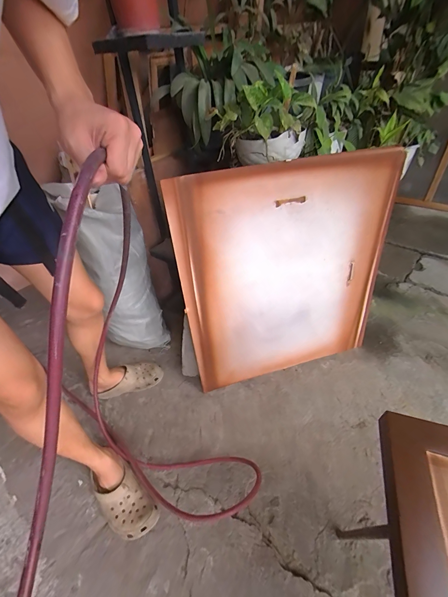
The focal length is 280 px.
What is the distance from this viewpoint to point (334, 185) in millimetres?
720

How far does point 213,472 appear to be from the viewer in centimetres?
81.3

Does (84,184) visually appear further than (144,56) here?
No

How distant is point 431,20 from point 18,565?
91.09 inches

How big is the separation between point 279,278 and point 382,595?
2.534 ft

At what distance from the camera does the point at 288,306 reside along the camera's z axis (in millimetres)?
915

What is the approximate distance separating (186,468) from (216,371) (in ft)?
0.967

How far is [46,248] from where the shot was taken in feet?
1.794

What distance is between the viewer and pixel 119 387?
988 millimetres

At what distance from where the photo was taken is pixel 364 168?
2.264ft

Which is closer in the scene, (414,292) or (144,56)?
(144,56)

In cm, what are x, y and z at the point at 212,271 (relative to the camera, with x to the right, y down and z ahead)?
(-3.1, -7.5, 78.3)

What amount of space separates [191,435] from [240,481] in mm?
194

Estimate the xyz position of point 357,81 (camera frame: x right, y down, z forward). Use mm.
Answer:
(718, -1166, 1525)

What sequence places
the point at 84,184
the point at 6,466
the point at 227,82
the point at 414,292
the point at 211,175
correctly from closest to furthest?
the point at 84,184, the point at 211,175, the point at 227,82, the point at 6,466, the point at 414,292

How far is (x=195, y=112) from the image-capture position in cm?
80.9

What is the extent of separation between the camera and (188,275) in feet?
2.499

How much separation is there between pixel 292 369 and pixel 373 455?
0.344m

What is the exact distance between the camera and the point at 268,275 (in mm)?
842

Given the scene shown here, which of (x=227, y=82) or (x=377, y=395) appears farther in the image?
(x=377, y=395)

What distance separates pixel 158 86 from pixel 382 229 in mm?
877

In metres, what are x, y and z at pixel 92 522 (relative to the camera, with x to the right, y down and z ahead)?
(-0.345, 0.587, 0.746)

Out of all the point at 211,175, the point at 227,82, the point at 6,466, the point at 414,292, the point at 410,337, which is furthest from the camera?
the point at 414,292
